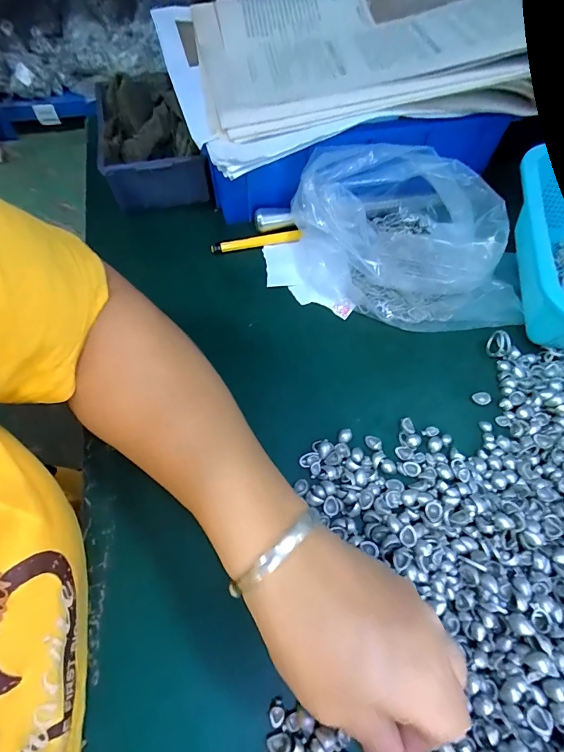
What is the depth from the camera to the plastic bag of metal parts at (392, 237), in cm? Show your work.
Edge pixels: (295, 223), (510, 224)
Physical span across the line of sight: about 18.1 cm
Span in the image = sqrt((510 - 295)^2 + (224 - 223)^2) = 215 px
Focal length: about 390 px
Distance from the camera = focal length * physical span / span in the image = 390 * 18.1 / 215 = 32.8 cm
